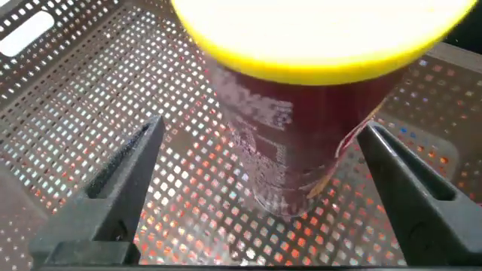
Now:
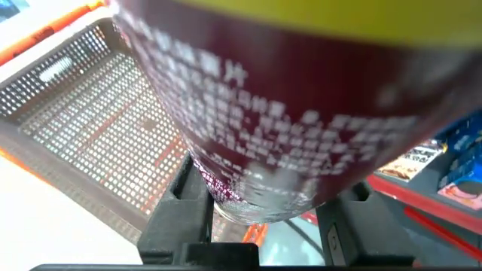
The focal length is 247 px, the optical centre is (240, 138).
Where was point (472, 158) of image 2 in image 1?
out of view
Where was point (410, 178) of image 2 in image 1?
out of view
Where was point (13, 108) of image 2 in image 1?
out of view
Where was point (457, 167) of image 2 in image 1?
out of view
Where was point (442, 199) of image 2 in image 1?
out of view
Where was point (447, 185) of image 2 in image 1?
out of view
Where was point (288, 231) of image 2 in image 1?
hidden
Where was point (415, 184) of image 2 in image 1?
out of view
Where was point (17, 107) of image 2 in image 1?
out of view
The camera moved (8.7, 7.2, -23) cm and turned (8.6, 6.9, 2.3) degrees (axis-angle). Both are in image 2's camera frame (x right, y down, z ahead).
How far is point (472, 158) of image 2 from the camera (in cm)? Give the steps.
Same point in image 1: out of view, so can't triangulate
Depth by eye ≈ 63.7 cm
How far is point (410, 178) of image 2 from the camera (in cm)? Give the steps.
Same point in image 1: out of view, so can't triangulate
Depth by eye ≈ 70.3 cm
